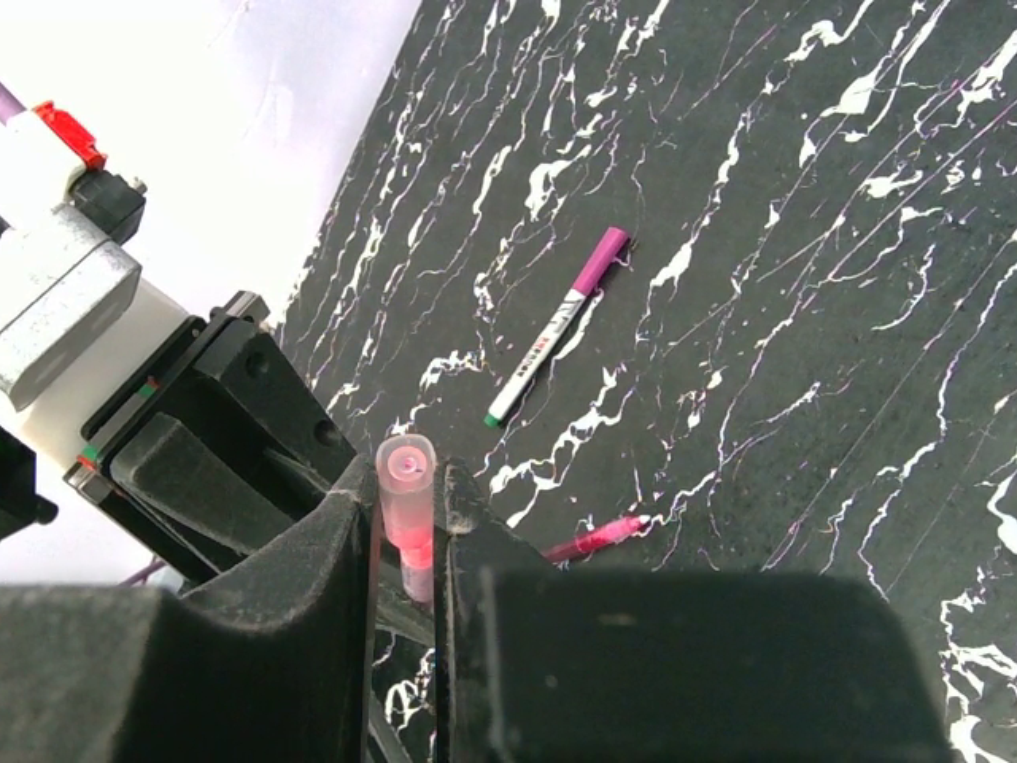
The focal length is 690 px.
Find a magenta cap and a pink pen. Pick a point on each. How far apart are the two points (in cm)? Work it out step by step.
Magenta cap: at (614, 239), depth ≈ 38.9 cm
Pink pen: at (628, 525), depth ≈ 35.1 cm
Difference across the image ≈ 15.4 cm
Depth difference = 38.9 - 35.1 = 3.8 cm
Total distance = sqrt(difference across the image^2 + depth difference^2) = sqrt(15.4^2 + 3.8^2) = 15.9 cm
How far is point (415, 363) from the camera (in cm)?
51.5
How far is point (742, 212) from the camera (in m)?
0.344
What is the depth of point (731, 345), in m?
0.335
